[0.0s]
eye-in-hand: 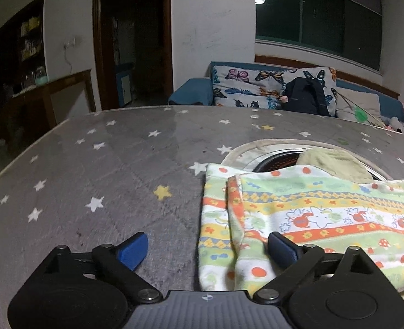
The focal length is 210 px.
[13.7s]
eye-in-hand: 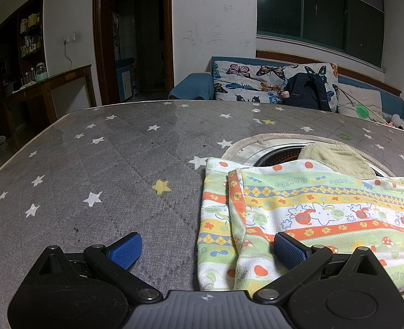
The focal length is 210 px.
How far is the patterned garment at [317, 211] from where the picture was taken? 15 centimeters
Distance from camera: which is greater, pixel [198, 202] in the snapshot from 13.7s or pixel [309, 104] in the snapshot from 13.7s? Pixel [309, 104] in the snapshot from 13.7s
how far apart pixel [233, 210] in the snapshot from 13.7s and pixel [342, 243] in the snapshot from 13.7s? 9 centimeters
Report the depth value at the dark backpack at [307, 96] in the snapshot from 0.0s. 136 centimeters
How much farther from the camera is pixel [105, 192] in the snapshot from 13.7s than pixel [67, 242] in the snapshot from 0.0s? 5 centimeters
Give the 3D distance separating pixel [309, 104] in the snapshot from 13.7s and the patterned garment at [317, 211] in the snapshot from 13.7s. 146 centimeters
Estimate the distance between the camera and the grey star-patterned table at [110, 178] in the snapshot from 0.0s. 23 centimeters
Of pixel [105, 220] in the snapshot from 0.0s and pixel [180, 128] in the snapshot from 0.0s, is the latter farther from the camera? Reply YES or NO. YES
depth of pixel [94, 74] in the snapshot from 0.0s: 197 centimeters
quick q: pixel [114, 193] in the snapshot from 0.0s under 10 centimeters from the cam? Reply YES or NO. NO
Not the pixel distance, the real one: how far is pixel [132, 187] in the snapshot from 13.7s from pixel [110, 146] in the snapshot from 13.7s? 12 centimeters
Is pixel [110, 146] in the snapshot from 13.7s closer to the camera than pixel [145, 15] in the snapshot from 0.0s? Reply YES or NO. YES
